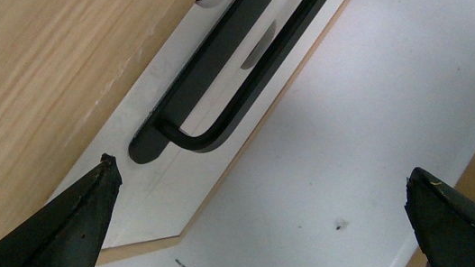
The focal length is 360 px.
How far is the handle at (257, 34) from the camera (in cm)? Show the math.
Real size ~ 3.8 cm
Edge pixels: (227, 12), (287, 55)
Size in the image = sqrt((287 - 227)**2 + (55 - 12)**2) = 74 px
Depth = focal length * real size / size in the image = 360 * 3.8 / 74 = 18.5 cm
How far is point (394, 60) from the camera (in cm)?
32.5
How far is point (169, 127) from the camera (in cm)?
18.4
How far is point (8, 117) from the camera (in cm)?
16.3
